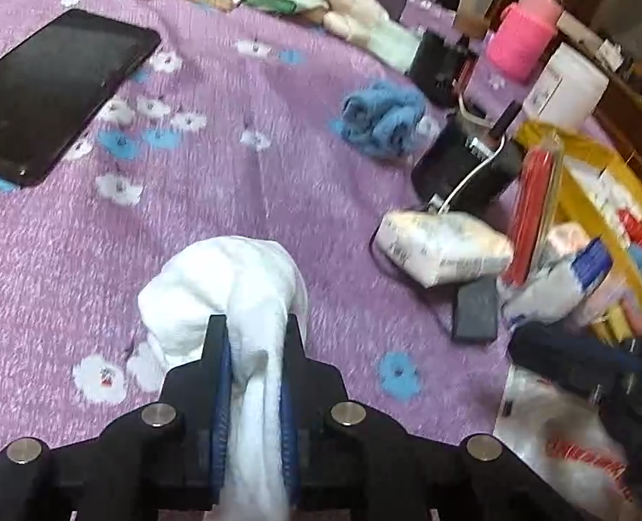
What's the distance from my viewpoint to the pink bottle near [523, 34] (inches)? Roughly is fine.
It's about 21 inches away.
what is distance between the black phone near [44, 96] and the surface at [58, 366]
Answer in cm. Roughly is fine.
About 15 centimeters, straight-line.
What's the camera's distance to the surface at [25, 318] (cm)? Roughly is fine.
That's 13 centimeters.
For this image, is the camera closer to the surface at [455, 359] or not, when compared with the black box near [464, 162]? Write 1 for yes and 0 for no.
1
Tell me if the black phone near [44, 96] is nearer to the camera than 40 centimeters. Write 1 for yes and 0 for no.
1
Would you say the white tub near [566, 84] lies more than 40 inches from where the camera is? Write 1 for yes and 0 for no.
0
